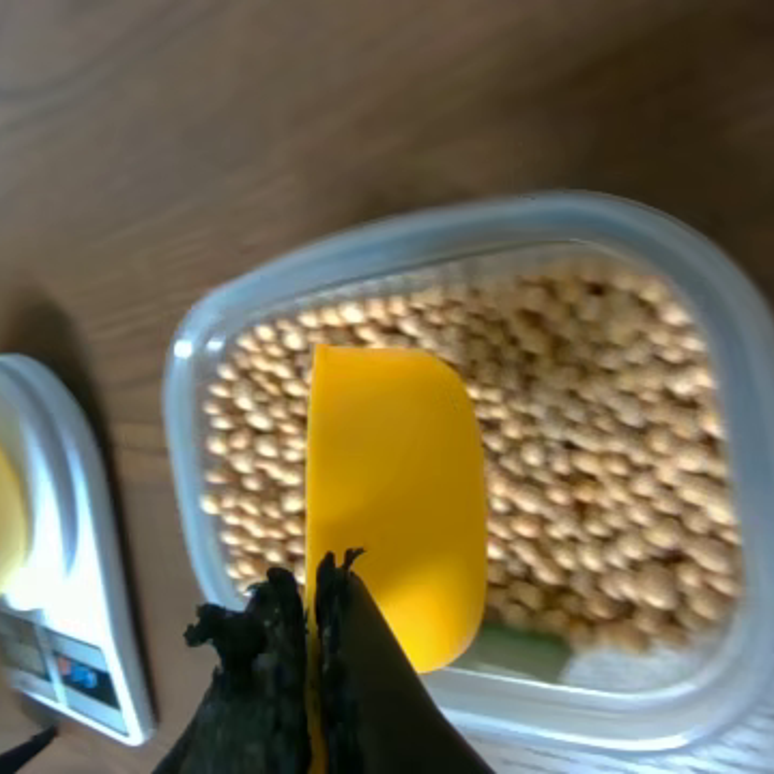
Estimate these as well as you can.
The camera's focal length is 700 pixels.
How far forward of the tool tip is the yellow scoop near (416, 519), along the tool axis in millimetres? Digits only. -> 24
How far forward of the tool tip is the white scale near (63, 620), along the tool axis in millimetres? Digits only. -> 232
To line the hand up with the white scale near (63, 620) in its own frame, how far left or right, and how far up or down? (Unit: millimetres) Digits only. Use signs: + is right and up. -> -130, -217
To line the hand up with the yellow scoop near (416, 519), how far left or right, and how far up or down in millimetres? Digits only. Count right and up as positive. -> 21, 3
